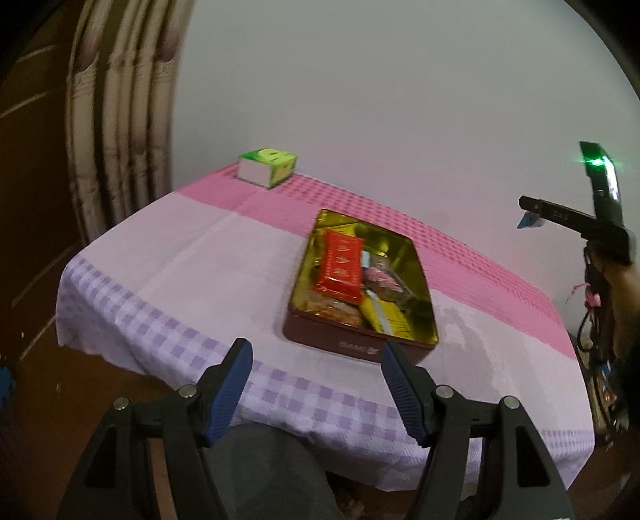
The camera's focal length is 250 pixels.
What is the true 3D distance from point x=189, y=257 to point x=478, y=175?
68.1 cm

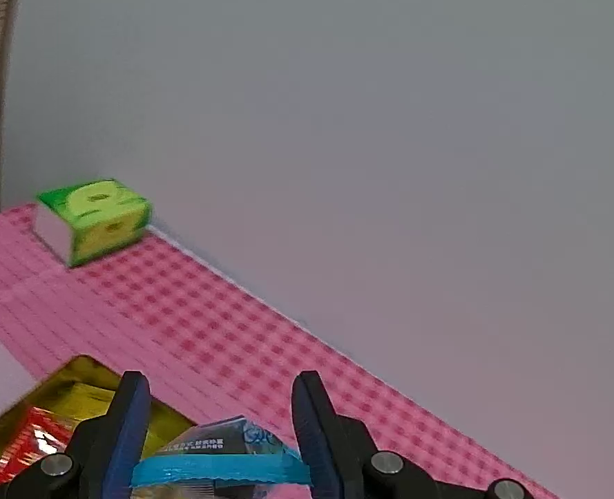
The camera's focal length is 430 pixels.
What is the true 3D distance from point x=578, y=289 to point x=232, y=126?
45.8 cm

